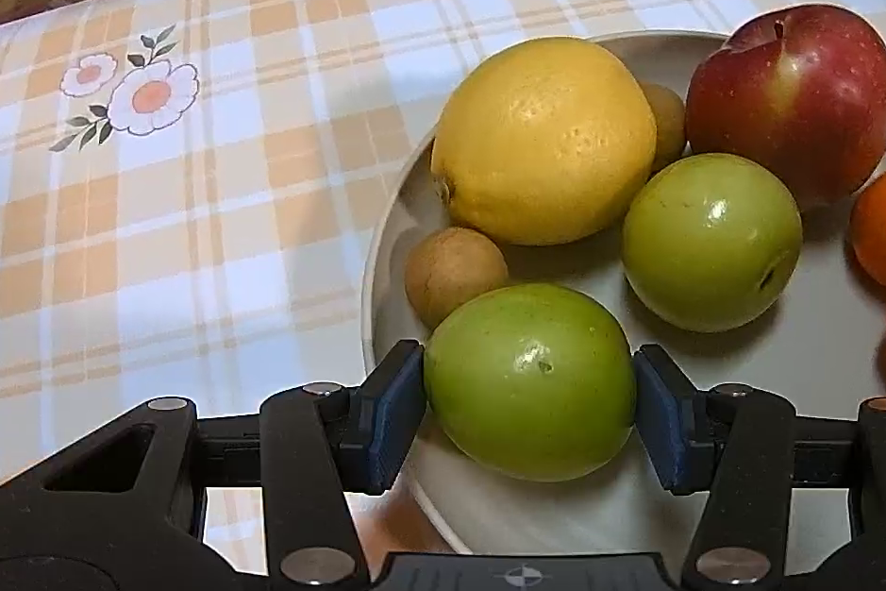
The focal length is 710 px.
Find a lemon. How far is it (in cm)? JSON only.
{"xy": [542, 154], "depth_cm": 17.3}
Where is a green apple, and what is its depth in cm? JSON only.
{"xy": [715, 227], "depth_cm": 16.4}
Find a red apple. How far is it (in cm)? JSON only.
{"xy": [799, 94], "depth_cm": 17.8}
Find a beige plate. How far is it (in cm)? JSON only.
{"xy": [814, 350], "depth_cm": 19.0}
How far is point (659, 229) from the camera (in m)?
0.167
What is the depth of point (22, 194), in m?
0.210
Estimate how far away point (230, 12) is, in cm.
27.2
